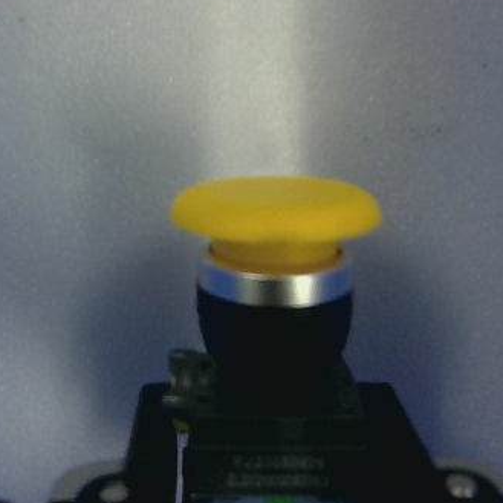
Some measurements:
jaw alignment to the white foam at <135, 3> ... Left by 1.2 in, then up by 3.7 in
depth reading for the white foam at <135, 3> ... 6.4 in
